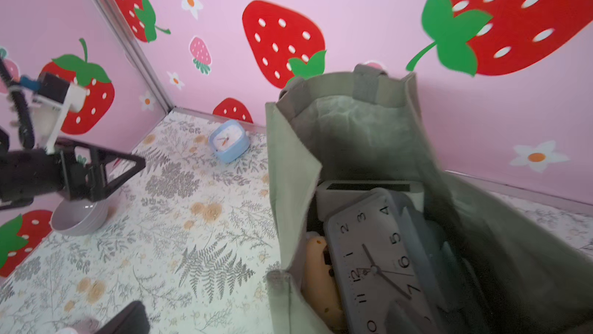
what move in the camera's directions, left/right, up/down and forward/back, gets the clock at (x=230, y=142) to where the plain lilac-grey bowl at (x=70, y=219) is? I need it in cm. Use signs: + is right and down and forward. Answer in JSON.
Answer:
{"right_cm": -36.6, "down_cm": 17.2, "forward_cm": -3.9}
Does the clock measure wider than 20 centimeters? Answer in JSON.
Answer:
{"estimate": false}
